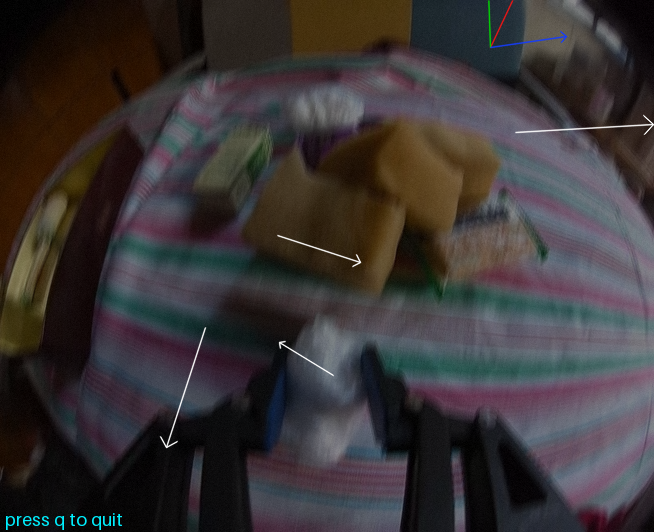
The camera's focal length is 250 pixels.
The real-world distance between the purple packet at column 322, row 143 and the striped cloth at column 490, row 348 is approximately 18 centimetres.
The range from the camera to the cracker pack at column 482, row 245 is 13 centimetres.
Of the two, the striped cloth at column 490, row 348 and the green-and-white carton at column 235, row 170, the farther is the green-and-white carton.
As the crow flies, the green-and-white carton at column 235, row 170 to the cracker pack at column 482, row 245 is 17 centimetres.
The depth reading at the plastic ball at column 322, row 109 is 18 centimetres.
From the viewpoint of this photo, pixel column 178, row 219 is 17 centimetres away.
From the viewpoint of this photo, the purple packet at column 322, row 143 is 16 centimetres away.
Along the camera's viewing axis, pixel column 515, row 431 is 10 centimetres out.
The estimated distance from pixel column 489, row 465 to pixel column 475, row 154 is 16 centimetres.
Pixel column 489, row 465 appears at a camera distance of 4 centimetres.
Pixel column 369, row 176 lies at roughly 10 centimetres from the camera.
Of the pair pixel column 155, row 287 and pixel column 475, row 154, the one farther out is pixel column 155, row 287.
